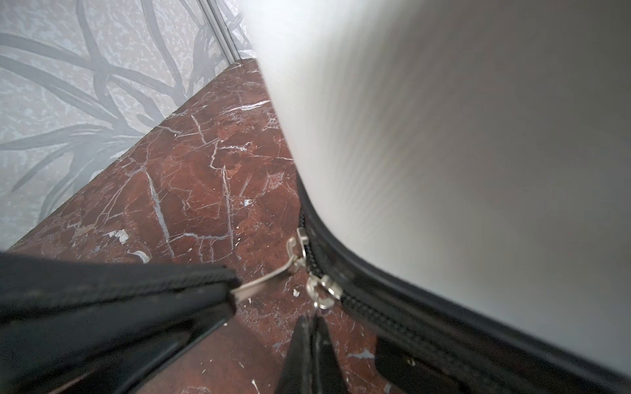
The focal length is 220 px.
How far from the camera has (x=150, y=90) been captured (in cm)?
52.3

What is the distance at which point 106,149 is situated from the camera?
19.11 inches

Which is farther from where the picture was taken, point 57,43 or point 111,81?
point 111,81

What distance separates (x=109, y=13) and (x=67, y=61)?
0.401 ft

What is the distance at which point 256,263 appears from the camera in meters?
0.214

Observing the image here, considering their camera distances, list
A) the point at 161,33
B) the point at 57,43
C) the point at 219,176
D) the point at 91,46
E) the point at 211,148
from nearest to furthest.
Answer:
the point at 219,176 < the point at 211,148 < the point at 57,43 < the point at 91,46 < the point at 161,33

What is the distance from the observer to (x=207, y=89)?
53.7cm

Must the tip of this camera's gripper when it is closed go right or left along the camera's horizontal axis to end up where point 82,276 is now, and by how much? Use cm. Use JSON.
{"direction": "left", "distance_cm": 5.1}

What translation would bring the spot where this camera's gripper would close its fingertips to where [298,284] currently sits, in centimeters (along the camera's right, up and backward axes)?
(-0.7, -1.8, -9.6)

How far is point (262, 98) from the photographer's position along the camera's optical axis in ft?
1.389

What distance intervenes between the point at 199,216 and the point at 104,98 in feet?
1.338

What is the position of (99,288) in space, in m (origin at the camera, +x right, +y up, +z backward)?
(-0.048, -0.019, -0.051)

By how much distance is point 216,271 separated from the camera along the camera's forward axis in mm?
65

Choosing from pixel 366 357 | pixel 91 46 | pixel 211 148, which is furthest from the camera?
pixel 91 46

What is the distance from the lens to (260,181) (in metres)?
0.285

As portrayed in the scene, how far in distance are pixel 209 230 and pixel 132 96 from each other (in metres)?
0.445

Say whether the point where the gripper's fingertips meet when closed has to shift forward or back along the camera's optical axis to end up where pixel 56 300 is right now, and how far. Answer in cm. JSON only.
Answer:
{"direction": "back", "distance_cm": 4.7}

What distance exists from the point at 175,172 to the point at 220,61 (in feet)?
1.428

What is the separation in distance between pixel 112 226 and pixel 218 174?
0.545 ft

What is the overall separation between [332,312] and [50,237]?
461 mm

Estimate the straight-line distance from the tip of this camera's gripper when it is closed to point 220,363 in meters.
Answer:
0.122

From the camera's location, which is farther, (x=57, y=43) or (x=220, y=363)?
(x=57, y=43)

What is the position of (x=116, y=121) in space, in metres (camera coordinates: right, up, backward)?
(-0.417, 0.158, -0.488)

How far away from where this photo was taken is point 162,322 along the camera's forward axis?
0.172ft

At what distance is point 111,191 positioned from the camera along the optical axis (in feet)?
1.248

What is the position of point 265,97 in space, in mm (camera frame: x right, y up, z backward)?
(-79, 180, -424)
